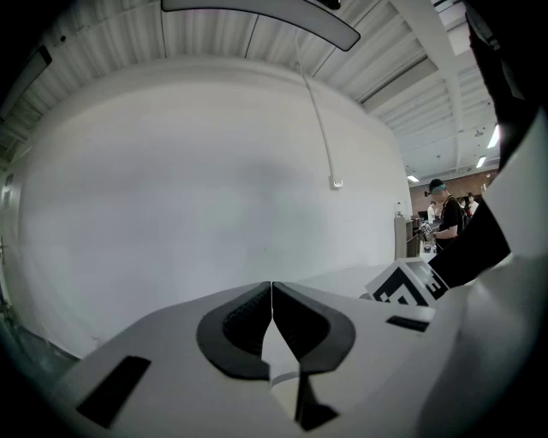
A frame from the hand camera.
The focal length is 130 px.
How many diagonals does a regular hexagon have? A regular hexagon has nine diagonals.
how far is the white wall at (171,188) from point (214,237) in real life
(in cm) Round it. Write numbers in words. Twenty-seven centimetres
Let me know the depth of the white wall at (171,188). (in cm) Round it. Write numbers in words. Forty-five centimetres
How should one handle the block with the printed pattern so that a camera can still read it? It should be held without covering, scratching or soiling its printed faces.
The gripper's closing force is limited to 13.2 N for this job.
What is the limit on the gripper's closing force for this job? The gripper's closing force is limited to 13.2 N.
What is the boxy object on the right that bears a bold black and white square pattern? A fiducial marker cube
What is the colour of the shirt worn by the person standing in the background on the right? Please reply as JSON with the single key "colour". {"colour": "black"}
